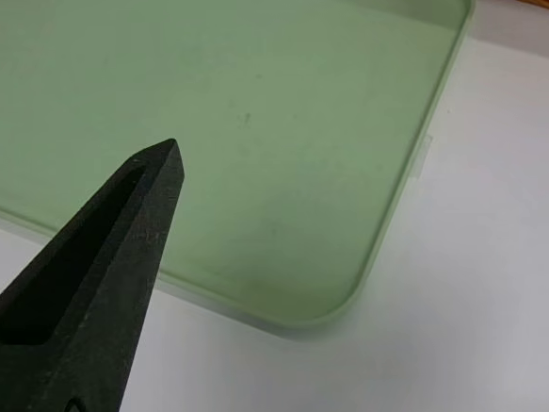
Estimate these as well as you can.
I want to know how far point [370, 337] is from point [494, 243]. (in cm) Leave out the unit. 8.6
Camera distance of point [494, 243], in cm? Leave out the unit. 32.3
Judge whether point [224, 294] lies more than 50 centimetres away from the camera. No
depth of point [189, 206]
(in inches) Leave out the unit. 14.2
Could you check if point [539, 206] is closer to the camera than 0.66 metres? Yes
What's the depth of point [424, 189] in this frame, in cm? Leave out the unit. 34.7
